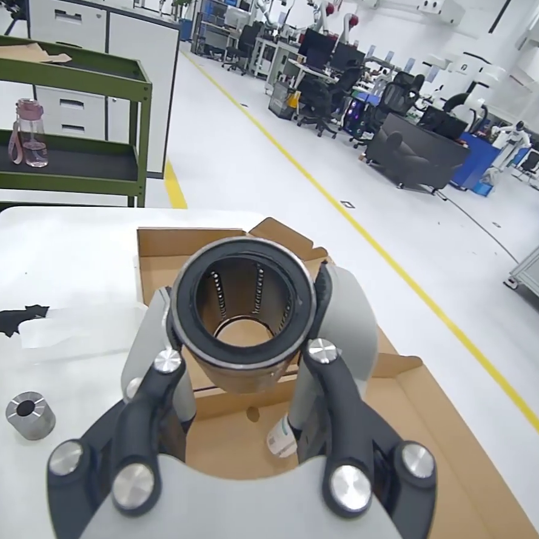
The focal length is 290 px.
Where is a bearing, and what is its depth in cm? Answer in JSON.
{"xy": [241, 368], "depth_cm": 9.7}
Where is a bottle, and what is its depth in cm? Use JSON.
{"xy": [282, 441], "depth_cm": 35.4}
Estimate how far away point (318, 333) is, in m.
0.100
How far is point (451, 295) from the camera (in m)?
2.002
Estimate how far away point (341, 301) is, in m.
0.102
